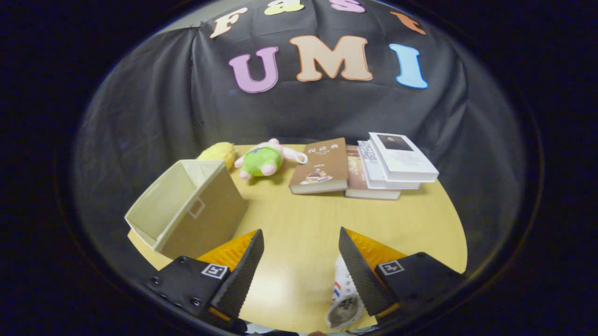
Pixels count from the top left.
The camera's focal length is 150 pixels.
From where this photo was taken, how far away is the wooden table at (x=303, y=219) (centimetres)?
38.5
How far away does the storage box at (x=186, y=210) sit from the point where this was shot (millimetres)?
213
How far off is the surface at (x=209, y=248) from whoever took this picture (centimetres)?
25.7
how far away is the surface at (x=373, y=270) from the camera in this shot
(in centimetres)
7.0
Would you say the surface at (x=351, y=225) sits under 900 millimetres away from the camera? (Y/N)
Y
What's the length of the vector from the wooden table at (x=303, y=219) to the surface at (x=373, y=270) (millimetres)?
324
